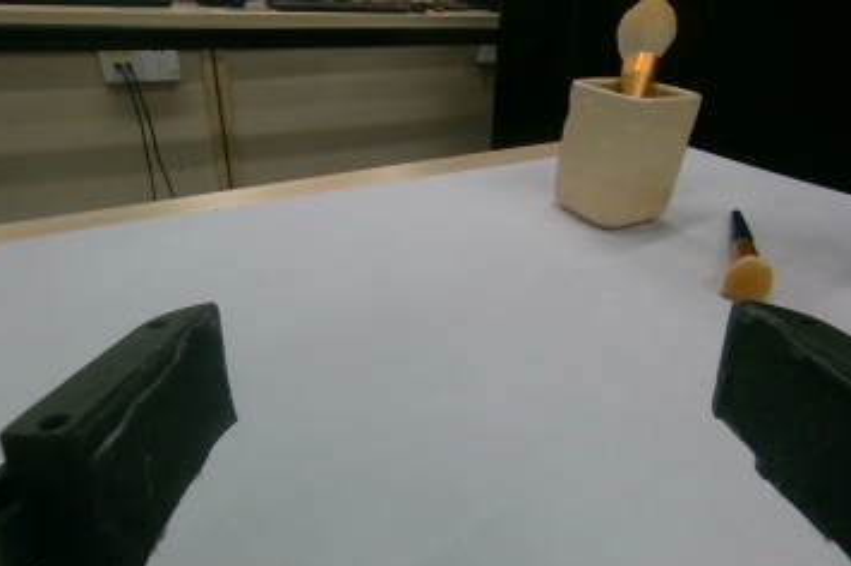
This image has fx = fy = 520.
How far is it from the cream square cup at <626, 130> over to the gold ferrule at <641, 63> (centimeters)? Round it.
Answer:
Roughly 6 cm in a straight line.
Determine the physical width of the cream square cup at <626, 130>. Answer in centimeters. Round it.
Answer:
Around 10 cm across.
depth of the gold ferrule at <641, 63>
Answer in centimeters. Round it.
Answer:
Depth: 41 cm.
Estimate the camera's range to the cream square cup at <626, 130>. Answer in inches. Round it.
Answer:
About 15 in from the camera.
